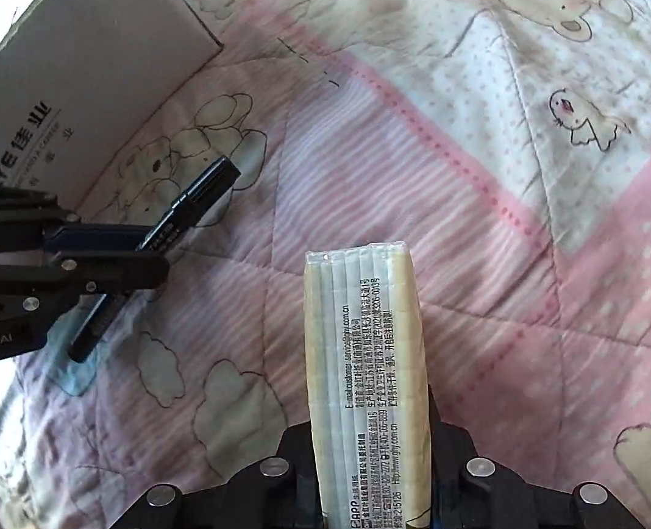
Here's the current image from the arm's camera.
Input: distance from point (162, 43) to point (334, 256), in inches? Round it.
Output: Roughly 8 inches
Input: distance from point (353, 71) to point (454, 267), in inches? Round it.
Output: Roughly 5 inches
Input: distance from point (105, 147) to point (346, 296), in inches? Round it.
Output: Roughly 9 inches
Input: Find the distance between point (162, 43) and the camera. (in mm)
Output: Roughly 197 millimetres
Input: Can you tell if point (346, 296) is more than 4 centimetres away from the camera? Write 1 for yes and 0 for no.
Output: 1
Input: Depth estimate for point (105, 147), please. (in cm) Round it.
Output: Roughly 22 centimetres
